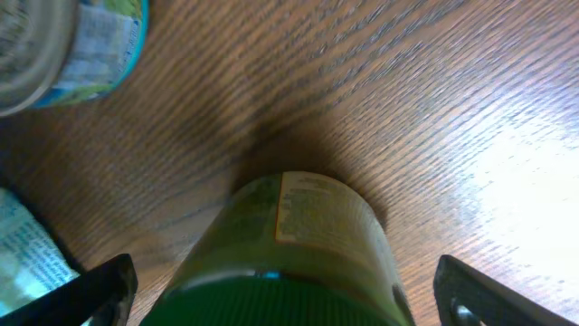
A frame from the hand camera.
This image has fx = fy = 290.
<question>Is the gripper lined up with the tuna can near (x=73, y=40) to within 51 millimetres?</question>
<answer>nope</answer>
<question>how far away is the tuna can near (x=73, y=40) from the camera in this shot
In mm, please. Digits only.</question>
<answer>76</answer>
